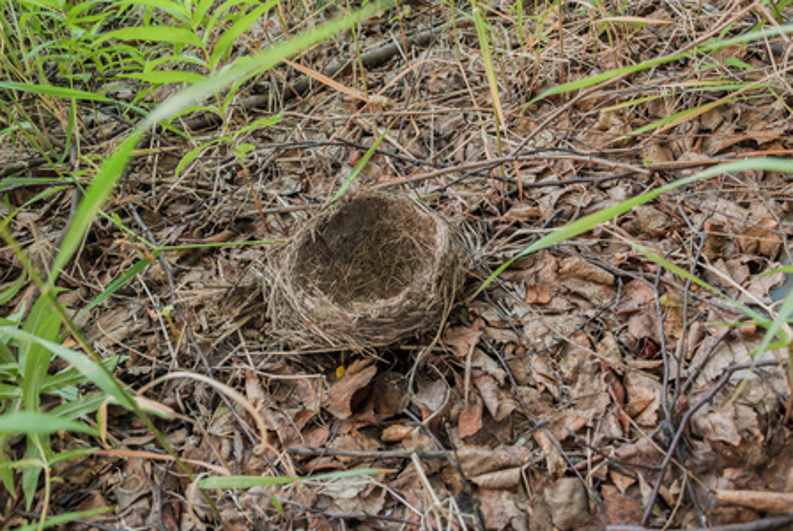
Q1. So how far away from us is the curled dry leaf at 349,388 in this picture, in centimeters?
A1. Close to 43.0 cm.

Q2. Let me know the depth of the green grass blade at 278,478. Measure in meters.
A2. Somewhere near 0.335 m.

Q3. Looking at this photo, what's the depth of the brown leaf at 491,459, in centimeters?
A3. Depth: 39.0 cm.

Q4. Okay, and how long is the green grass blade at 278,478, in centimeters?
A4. Somewhere around 9.4 cm.

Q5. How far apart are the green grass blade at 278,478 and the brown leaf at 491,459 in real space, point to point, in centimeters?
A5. Somewhere around 12.4 cm.

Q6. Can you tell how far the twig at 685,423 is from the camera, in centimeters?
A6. 36.6 cm from the camera.

